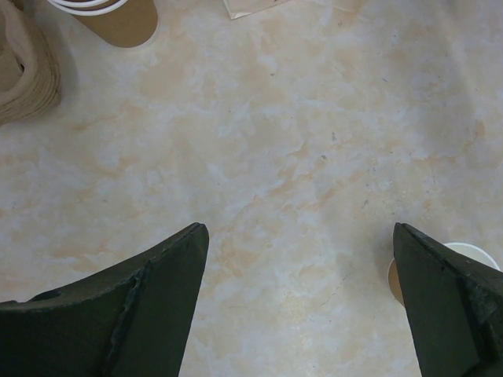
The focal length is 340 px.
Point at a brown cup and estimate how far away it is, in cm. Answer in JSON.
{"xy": [123, 27], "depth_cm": 31.5}
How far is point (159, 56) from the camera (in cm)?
37.1
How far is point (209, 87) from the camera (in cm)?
37.3
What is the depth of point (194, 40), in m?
0.38
